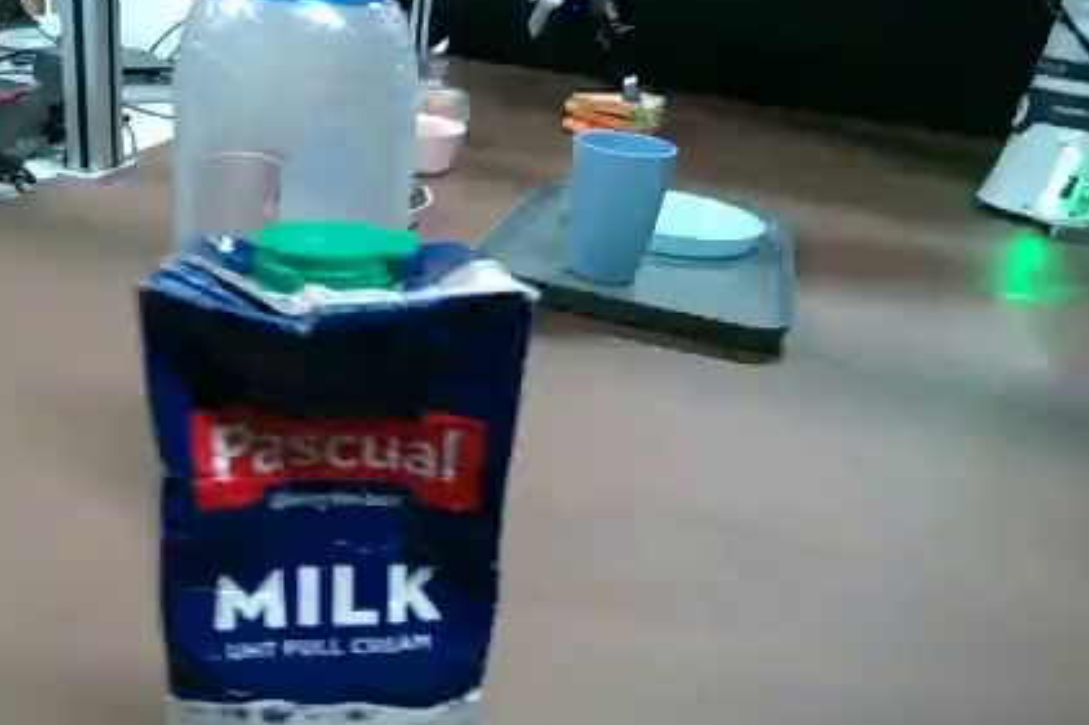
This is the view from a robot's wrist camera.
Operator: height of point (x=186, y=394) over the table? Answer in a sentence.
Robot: Its height is 180 mm.
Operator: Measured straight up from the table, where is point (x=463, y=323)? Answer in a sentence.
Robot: It's 197 mm up.
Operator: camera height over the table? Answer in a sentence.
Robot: It's 261 mm up.
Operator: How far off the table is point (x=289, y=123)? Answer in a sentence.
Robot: It's 189 mm up.
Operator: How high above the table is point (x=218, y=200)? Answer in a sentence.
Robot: Its height is 158 mm.
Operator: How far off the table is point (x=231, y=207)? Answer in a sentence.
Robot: Its height is 157 mm.
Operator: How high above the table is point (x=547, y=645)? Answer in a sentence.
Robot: Its height is 0 mm.
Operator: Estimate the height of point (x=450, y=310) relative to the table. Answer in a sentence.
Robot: It's 199 mm up.
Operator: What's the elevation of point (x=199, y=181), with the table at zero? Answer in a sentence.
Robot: Its height is 163 mm.
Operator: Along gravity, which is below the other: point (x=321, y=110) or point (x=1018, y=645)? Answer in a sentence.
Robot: Point (x=1018, y=645) is lower.
